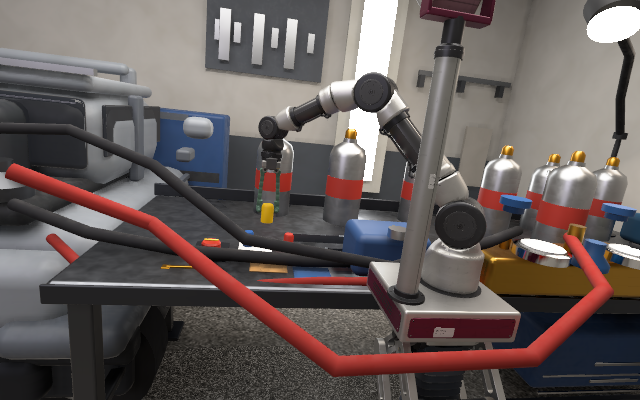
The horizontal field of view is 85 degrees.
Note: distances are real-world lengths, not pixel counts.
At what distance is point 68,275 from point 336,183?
114.3cm

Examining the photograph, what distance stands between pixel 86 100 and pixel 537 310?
2.17 m

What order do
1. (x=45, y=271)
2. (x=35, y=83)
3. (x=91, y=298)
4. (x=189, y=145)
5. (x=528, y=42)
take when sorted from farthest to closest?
(x=528, y=42) > (x=189, y=145) > (x=35, y=83) > (x=45, y=271) > (x=91, y=298)

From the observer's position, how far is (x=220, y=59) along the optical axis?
320.0 centimetres

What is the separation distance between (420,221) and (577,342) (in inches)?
60.20

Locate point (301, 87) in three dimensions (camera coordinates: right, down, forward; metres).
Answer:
(-0.184, -1.117, 3.454)

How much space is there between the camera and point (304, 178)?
3.66 m

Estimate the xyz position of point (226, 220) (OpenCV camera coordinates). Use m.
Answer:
(-0.281, 0.062, 1.045)

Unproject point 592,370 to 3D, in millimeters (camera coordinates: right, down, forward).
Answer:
(1378, 862, 1759)

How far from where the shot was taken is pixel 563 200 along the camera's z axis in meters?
1.62

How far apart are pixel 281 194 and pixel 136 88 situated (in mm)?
1277

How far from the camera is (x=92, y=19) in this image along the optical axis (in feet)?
10.00

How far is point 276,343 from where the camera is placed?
2.14 metres

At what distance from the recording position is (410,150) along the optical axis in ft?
2.95

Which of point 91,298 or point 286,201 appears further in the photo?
point 286,201

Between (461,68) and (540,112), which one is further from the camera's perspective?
(461,68)

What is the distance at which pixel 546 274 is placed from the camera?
120.5 cm

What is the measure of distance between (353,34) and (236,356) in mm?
2911

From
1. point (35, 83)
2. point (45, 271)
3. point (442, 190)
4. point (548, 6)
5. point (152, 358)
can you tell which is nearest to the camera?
point (442, 190)

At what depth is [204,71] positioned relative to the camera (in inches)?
129.37

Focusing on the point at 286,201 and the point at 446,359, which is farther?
the point at 286,201

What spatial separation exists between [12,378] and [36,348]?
0.554 ft

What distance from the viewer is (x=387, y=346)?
106.0 cm
